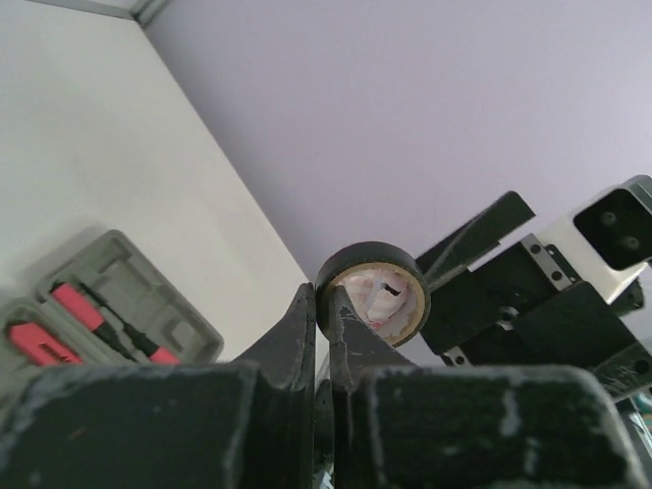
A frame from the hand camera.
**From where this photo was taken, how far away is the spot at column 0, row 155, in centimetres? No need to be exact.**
41

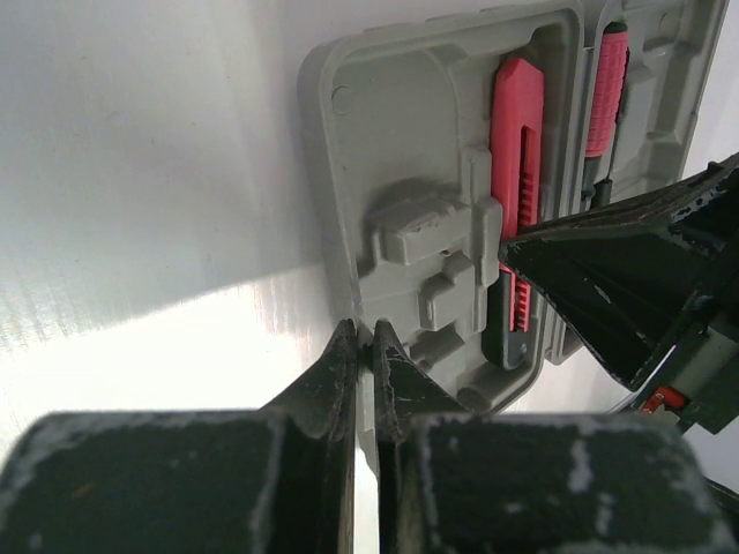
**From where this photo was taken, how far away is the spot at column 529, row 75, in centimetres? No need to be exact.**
18

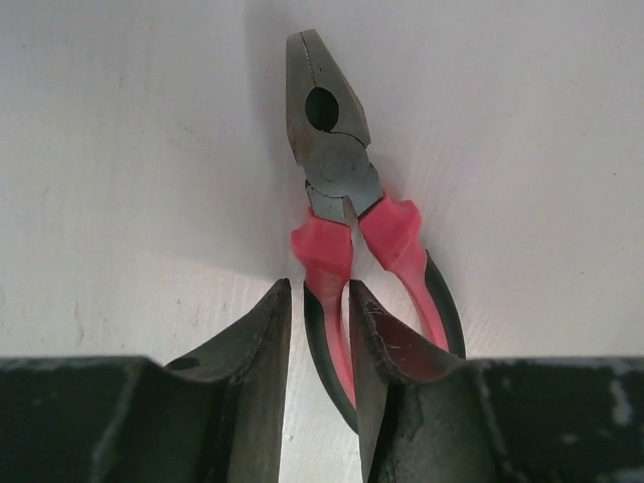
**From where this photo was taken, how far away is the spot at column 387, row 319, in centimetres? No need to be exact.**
10

